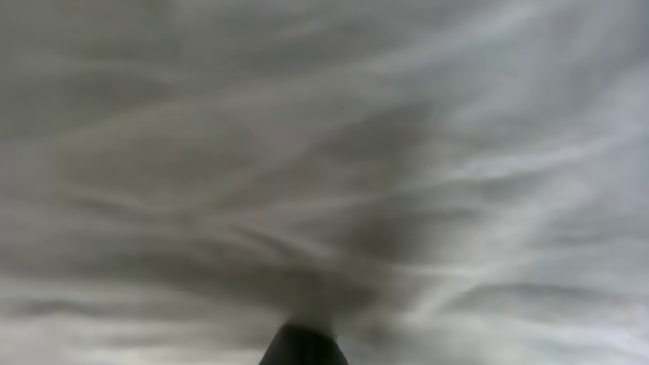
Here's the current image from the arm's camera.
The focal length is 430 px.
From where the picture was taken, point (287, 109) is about 7.5 cm away.
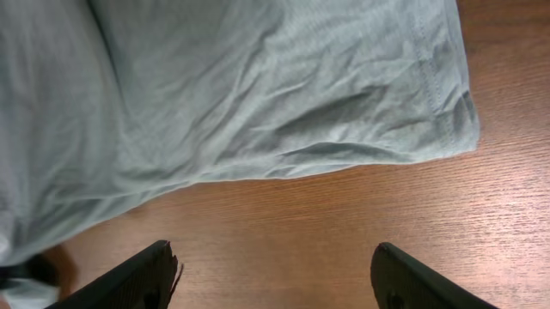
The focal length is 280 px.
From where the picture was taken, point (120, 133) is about 26.8 cm away.
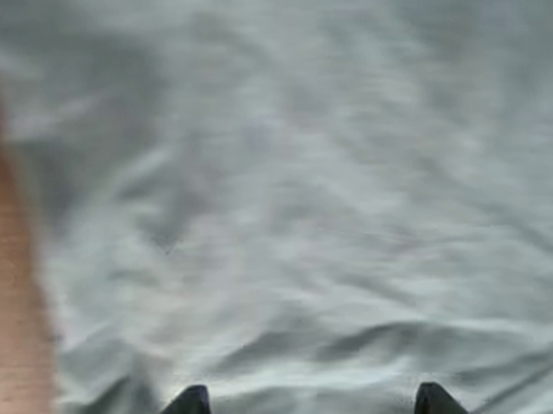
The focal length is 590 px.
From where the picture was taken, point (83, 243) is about 16.2 cm away.
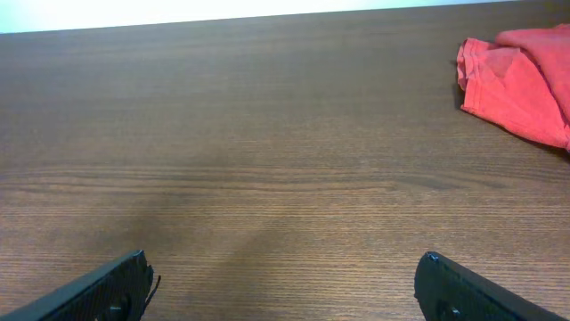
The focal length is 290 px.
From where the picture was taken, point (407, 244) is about 22.9 cm away.
